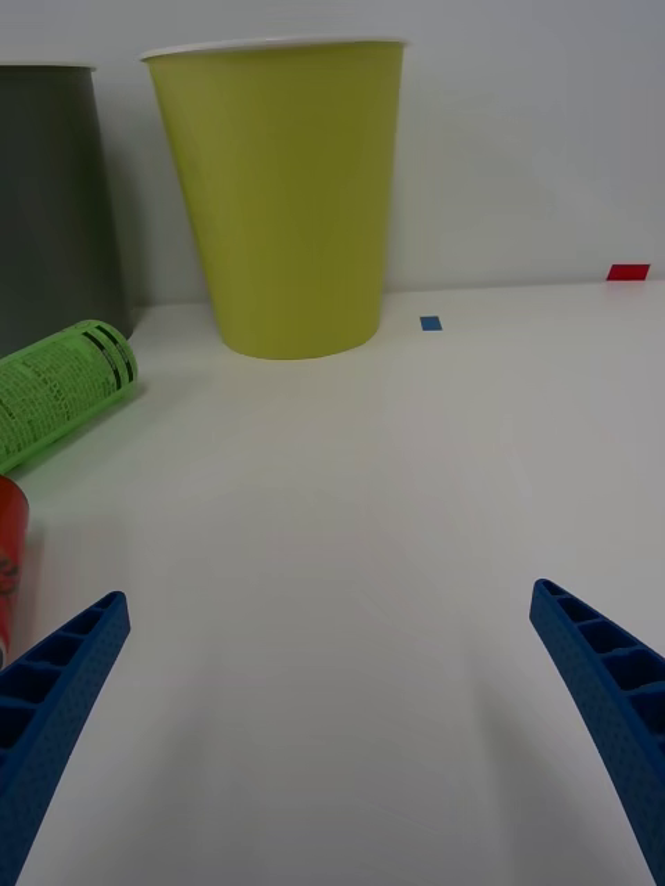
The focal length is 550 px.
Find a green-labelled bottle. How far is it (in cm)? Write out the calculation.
Location: (40, 395)
Endpoints: (28, 346), (76, 428)
Span in pixels = √((76 − 28)² + (428 − 346)²) = 95 px
Physical span ≈ 6.2 cm
Depth = focal length × physical span / span in pixels = 550 × 6.2 / 95 = 35.9 cm
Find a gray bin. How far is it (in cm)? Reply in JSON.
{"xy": [58, 247], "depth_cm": 45.2}
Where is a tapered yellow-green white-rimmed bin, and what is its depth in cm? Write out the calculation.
Location: (284, 180)
Endpoints: (273, 40), (273, 357)
Span in pixels = 357 − 40 = 317 px
Physical span ≈ 22.9 cm
Depth = focal length × physical span / span in pixels = 550 × 22.9 / 317 = 39.7 cm
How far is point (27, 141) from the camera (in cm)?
40.1
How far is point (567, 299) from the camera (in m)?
0.577
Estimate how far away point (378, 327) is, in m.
0.536
